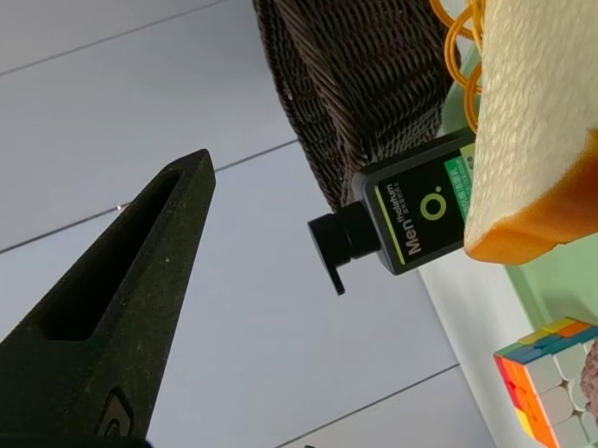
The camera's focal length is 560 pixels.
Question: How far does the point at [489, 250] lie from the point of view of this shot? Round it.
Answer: The point at [489, 250] sits 6 inches from the camera.

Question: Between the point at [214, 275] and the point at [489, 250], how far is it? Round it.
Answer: The distance separating the point at [489, 250] and the point at [214, 275] is roughly 28 inches.

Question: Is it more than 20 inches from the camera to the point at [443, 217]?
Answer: no

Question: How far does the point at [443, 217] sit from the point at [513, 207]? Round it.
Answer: The distance separating the point at [513, 207] and the point at [443, 217] is roughly 7 inches.

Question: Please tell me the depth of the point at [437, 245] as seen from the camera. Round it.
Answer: The distance between the camera and the point at [437, 245] comes out to 13 inches.

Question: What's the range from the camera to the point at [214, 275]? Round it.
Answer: Relative to the camera, the point at [214, 275] sits at a depth of 33 inches.

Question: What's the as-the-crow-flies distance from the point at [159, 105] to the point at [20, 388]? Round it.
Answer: A string stretched from the point at [159, 105] to the point at [20, 388] would measure 22 inches.

